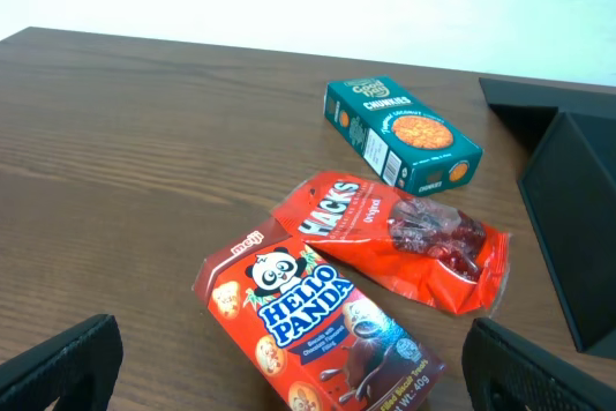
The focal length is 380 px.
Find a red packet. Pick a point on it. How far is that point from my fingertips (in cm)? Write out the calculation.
Where the fingertips would meet: at (286, 336), depth ≈ 9.5 cm
Red packet: at (414, 244), depth ≈ 25.0 cm
Ahead = object depth - fingertip depth = 25.0 - 9.5 = 15.5 cm
Right of the fingertips ≈ 8.4 cm
Down from the fingertips ≈ -0.7 cm
Distance = sqrt(ahead^2 + right^2 + down^2) = sqrt(15.5^2 + 8.4^2 + (-0.7)^2) = 17.6 cm
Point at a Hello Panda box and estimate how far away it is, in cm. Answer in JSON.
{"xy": [339, 359], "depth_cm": 19.1}
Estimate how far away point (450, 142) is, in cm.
34.0
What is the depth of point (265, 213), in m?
0.32
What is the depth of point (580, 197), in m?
0.27
